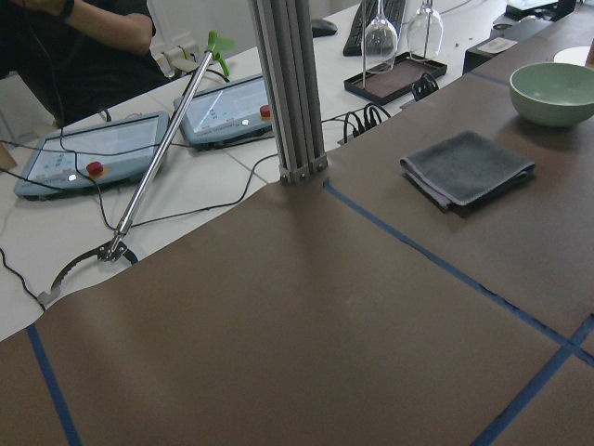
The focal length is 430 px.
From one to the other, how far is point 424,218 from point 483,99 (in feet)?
1.008

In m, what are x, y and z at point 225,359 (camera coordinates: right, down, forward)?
(-0.072, 0.133, 0.431)

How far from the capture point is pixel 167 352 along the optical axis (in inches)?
17.52

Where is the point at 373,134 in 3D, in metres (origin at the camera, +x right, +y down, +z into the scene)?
(0.120, -0.143, 0.679)

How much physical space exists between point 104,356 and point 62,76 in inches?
36.42

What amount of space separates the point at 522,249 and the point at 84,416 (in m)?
0.482

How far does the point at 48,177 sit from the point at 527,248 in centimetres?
83.9

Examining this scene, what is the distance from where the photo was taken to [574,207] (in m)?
0.515

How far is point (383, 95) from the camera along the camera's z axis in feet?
3.064

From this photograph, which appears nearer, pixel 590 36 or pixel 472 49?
pixel 590 36

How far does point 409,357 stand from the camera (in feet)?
1.338

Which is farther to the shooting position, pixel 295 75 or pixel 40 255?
pixel 40 255

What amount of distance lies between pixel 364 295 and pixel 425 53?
2.539 ft

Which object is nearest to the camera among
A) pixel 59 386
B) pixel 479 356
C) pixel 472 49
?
pixel 479 356

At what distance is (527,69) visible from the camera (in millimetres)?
660

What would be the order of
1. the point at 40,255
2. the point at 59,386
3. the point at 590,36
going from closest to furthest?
the point at 59,386, the point at 40,255, the point at 590,36

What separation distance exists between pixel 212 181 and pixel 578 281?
0.604 m

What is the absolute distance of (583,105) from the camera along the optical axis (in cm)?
57.0

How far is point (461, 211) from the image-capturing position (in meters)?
0.534

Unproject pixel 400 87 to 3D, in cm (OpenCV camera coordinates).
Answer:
(22.6, -30.2, 94.8)

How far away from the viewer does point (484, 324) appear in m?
0.421

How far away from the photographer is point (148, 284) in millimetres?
515
